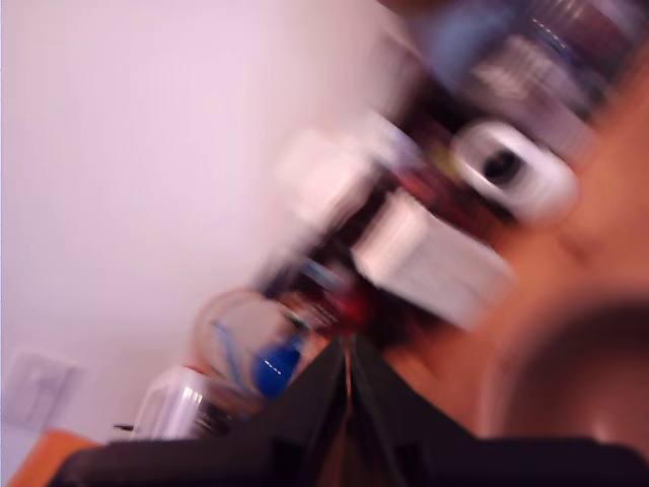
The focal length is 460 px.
Q: What's the camera depth reading for the spot at pixel (206, 454), in inches? Just the number.
A: 2.2
Q: Would you say the spot at pixel (293, 428) sits under 4.5 inches away from the camera? Return a boolean.
A: true
Q: For this image, determine the depth of the spot at pixel (258, 468). In inches, please. Just the number.
A: 2.1
Q: Tell me how far into the scene the spot at pixel (195, 454) sits, measured from the camera. In inches, please. Just the number.
A: 2.2
Q: depth of the spot at pixel (544, 459)
In inches, please. Just the number.
A: 2.1
Q: Estimate how far from the lens the spot at pixel (526, 460) is. In inches, please. Just the number.
A: 2.1
